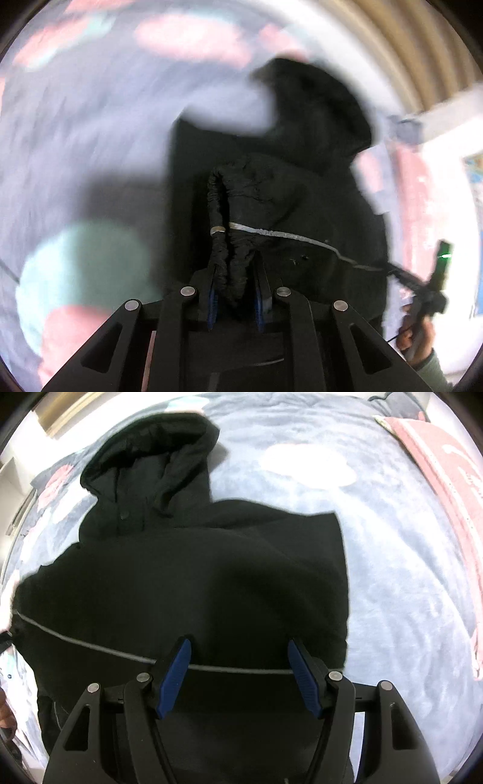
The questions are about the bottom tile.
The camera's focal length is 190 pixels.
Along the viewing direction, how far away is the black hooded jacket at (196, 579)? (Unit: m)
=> Estimated at 0.151 metres.
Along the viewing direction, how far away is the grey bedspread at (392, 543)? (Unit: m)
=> Estimated at 0.171 metres.
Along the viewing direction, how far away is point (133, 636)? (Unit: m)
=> Estimated at 0.136 metres.
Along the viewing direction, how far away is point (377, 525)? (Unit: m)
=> Estimated at 0.181 metres.
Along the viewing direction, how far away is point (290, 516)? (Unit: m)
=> Estimated at 0.189 metres.
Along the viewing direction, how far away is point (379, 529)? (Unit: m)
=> Estimated at 0.179 metres.
